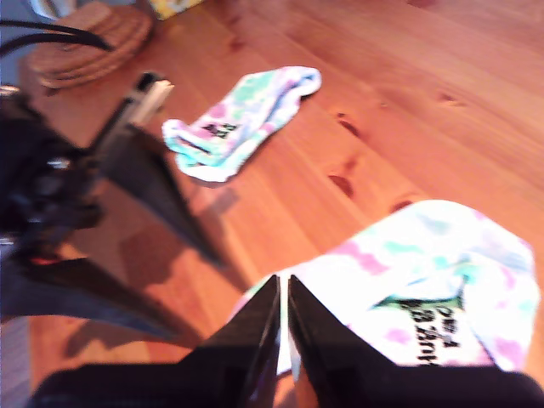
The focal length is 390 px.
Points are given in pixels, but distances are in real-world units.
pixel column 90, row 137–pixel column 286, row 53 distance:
26.0 cm.
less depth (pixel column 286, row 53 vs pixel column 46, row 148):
Pixel column 46, row 148.
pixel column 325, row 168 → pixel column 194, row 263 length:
13.8 cm.
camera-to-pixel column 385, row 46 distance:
43.6 cm.
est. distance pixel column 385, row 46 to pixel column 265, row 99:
15.6 cm.
